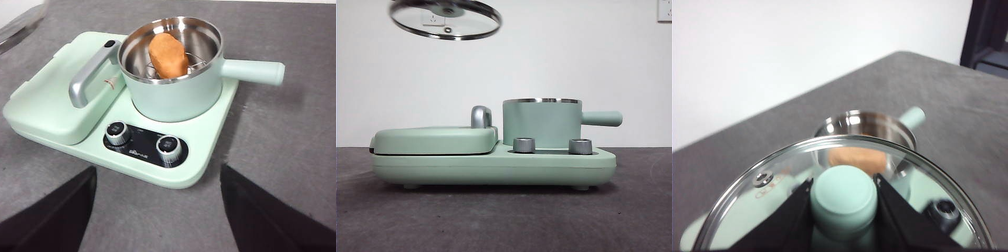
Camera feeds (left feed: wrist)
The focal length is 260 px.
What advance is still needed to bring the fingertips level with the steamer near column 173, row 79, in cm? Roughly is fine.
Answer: 23
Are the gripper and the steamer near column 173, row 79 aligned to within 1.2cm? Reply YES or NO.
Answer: NO.
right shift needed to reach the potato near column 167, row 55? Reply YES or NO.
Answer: YES.
